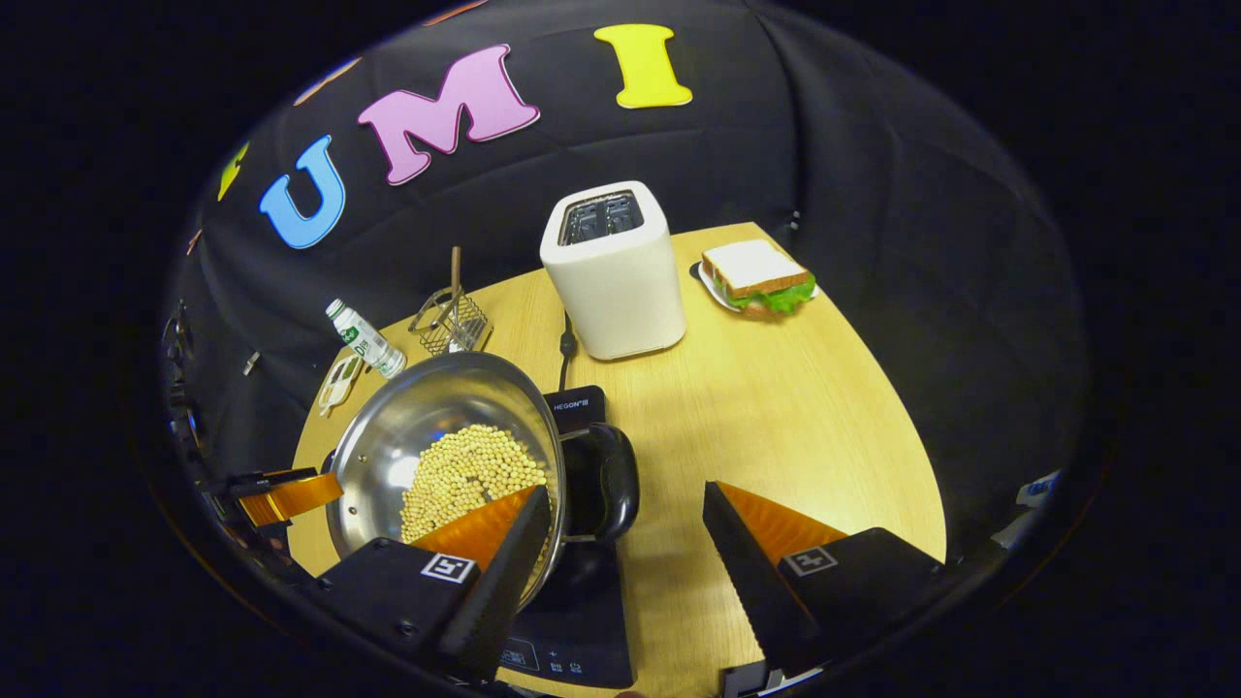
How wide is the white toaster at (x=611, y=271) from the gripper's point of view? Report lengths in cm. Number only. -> 11.8
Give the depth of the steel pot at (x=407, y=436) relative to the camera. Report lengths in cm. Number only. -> 26.2
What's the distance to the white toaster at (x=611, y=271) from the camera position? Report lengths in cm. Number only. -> 27.0
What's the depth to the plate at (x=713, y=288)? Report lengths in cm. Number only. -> 39.0
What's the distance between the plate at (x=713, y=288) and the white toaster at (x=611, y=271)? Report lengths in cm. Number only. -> 17.8
